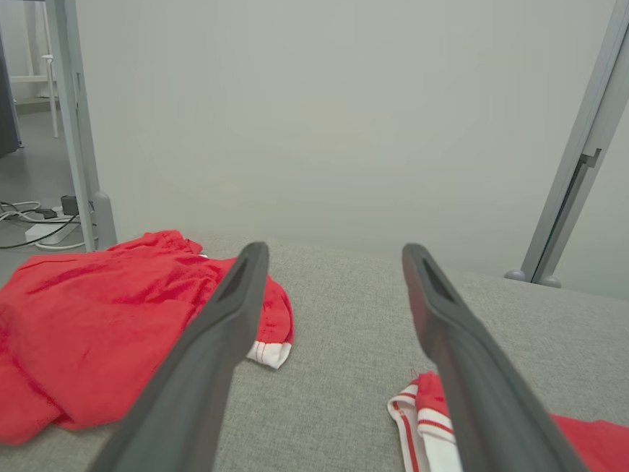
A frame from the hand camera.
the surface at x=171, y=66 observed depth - 71.7 centimeters
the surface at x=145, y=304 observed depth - 29.7 centimeters
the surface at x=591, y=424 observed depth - 22.0 centimeters
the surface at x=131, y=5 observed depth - 68.7 centimeters
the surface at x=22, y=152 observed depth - 188.0 centimeters
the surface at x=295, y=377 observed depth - 25.7 centimeters
